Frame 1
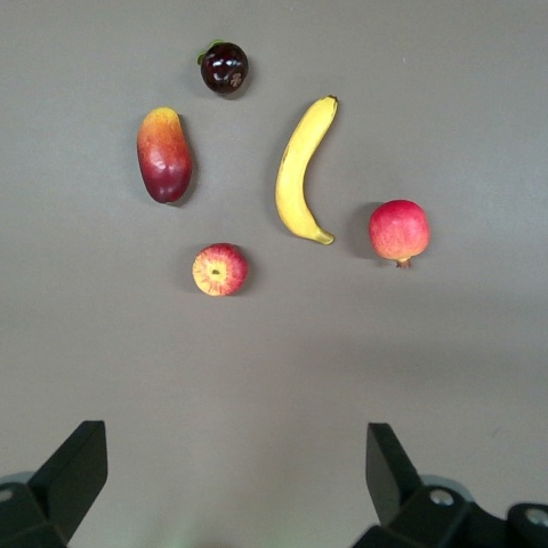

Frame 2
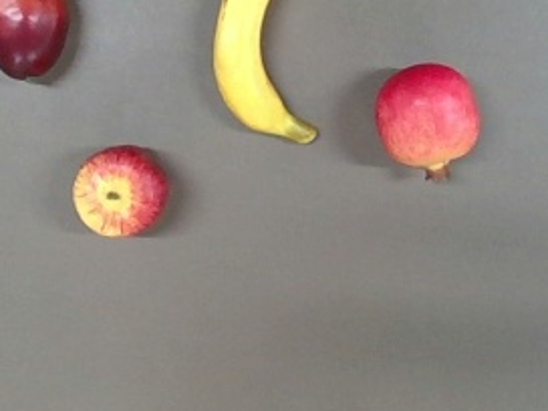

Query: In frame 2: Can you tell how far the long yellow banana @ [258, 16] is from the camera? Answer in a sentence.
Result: The long yellow banana @ [258, 16] has a depth from the camera of 59.2 centimetres.
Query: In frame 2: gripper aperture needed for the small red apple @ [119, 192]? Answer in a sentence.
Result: The estimated width of the small red apple @ [119, 192] is 7.2 centimetres.
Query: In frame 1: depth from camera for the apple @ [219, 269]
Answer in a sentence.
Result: The apple @ [219, 269] sits 56.7 centimetres from the camera.
